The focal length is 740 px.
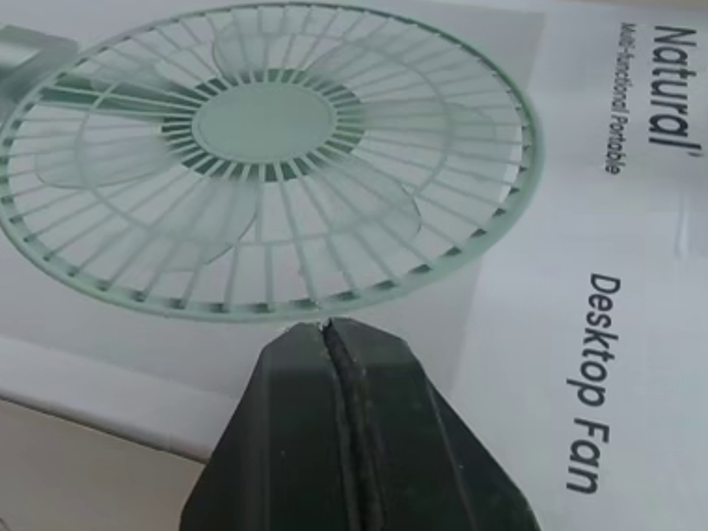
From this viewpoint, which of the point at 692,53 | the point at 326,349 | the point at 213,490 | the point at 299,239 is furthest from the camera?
the point at 692,53

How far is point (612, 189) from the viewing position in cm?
13.8

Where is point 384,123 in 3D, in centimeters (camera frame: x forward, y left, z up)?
(15.2, -0.6, 2.9)

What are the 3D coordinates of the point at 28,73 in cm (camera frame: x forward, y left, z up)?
(16.3, 7.4, 4.4)

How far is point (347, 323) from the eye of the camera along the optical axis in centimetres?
10.0

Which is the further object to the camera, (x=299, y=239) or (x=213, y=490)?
(x=299, y=239)

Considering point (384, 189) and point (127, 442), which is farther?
point (384, 189)

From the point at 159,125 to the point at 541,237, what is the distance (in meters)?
0.079

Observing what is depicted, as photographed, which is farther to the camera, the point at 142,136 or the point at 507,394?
the point at 142,136

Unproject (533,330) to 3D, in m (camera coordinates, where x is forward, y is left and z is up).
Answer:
(0.114, -0.027, -0.010)

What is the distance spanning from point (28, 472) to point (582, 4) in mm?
164

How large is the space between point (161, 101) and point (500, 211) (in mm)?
76

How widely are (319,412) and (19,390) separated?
5.4 cm

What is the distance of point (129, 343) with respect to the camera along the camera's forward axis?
0.357 ft

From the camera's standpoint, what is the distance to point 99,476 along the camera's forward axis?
0.109 metres

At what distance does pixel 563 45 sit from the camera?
0.174 m

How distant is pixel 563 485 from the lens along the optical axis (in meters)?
0.095

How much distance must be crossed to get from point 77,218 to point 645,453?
0.099 metres

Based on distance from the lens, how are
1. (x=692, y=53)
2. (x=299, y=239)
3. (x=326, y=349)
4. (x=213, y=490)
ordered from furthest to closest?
(x=692, y=53)
(x=299, y=239)
(x=326, y=349)
(x=213, y=490)

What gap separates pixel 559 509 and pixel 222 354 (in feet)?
0.166

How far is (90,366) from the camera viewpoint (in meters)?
0.106

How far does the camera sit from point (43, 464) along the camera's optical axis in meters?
0.112

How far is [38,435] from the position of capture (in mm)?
106
